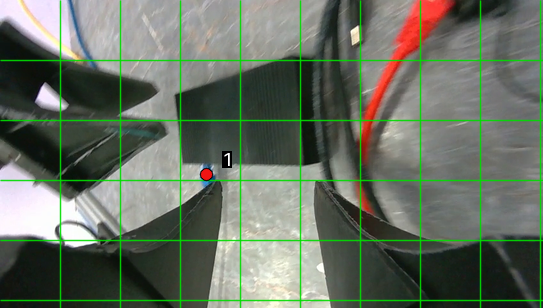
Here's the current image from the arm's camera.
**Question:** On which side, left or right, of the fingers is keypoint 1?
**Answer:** Left.

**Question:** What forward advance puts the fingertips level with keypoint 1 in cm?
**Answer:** 6.4 cm.

